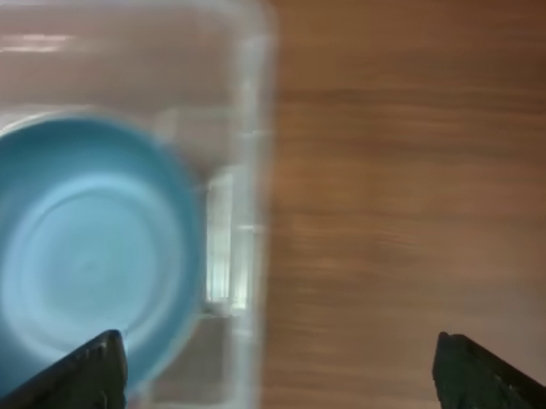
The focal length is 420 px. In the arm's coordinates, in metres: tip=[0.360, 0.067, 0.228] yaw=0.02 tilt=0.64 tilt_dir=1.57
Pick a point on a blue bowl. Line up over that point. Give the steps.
Blue bowl: pixel (55, 250)
Going straight down, the gripper lands at: (286, 304)
Gap right in the image ≈ -0.178 m
Gap up in the image ≈ 0.040 m
Image right, in the arm's axes = (cos(yaw), sin(yaw)) = (cos(0.02), sin(0.02)) = (1.000, 0.020)
Image up, in the arm's axes = (-sin(yaw), cos(yaw)) = (-0.020, 1.000)
Move = gap right × image right + gap up × image up = -0.178 × (1.000, 0.020) + 0.040 × (-0.020, 1.000) = (-0.179, 0.036) m
New position = tip + move = (0.360, 0.067) + (-0.179, 0.036) = (0.181, 0.103) m
Length of the move = √((-0.179)² + 0.036²) = 0.183 m
Already lined up (within 0.02 m)? 0.183 ≥ 0.02, so no
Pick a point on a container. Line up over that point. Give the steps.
Container: pixel (3, 56)
Going straight down, the gripper lands at: (286, 304)
Gap right in the image ≈ -0.236 m
Gap up in the image ≈ 0.199 m
Image right, in the arm's axes = (cos(yaw), sin(yaw)) = (cos(0.02), sin(0.02)) = (1.000, 0.020)
Image up, in the arm's axes = (-sin(yaw), cos(yaw)) = (-0.020, 1.000)
Move = gap right × image right + gap up × image up = -0.236 × (1.000, 0.020) + 0.199 × (-0.020, 1.000) = (-0.240, 0.194) m
New position = tip + move = (0.360, 0.067) + (-0.240, 0.194) = (0.120, 0.261) m
Length of the move = √((-0.240)² + 0.194²) = 0.309 m
Already lined up (within 0.02 m)? 0.309 ≥ 0.02, so no
